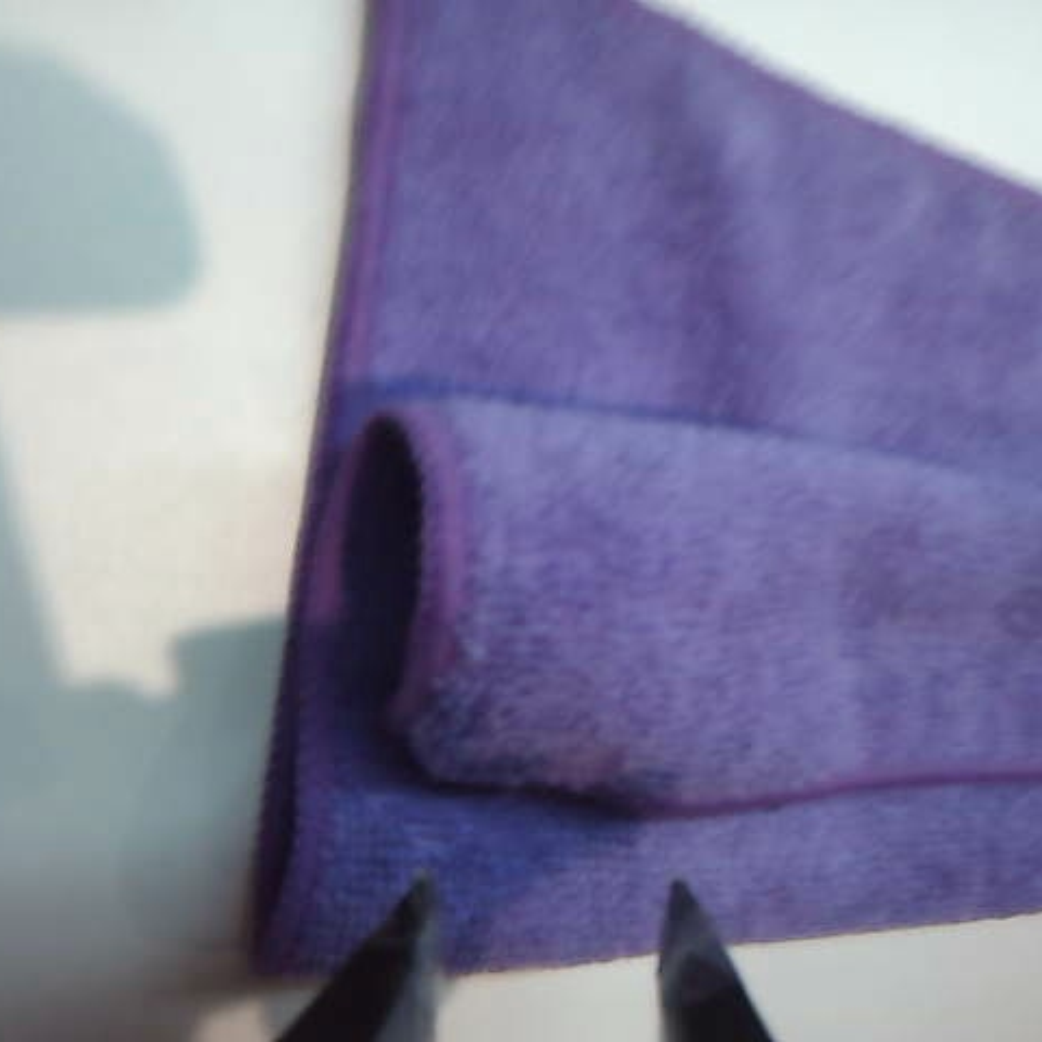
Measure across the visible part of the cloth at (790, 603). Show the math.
True size ≈ 14.7 cm
Opposite edges: (790, 87), (790, 934)
Apparent size = 934 - 87 = 847 px
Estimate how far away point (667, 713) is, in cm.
13.5
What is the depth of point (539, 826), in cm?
14.9
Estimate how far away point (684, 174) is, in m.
0.159
